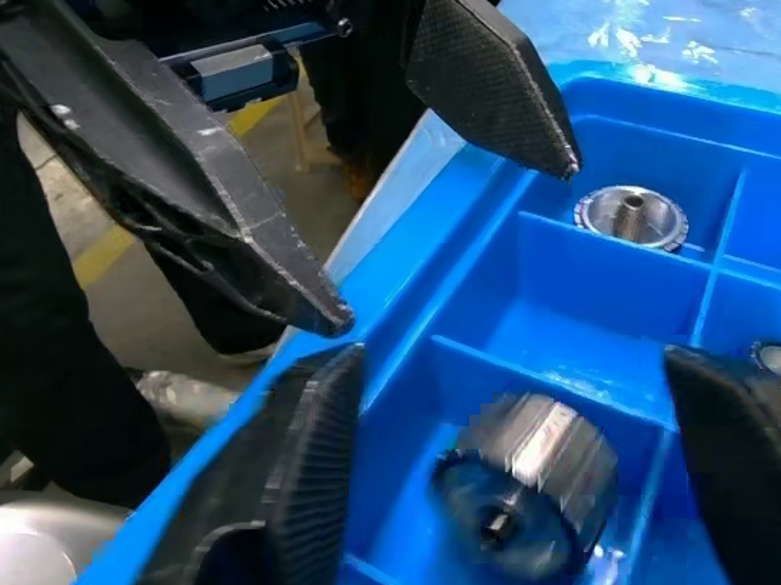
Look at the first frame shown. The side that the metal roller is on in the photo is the right.
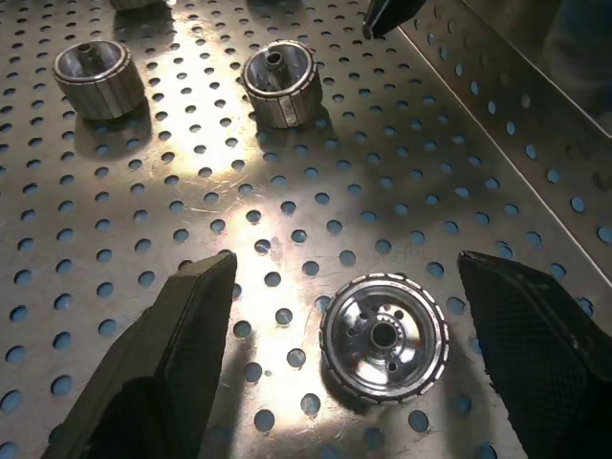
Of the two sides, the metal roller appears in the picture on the left.
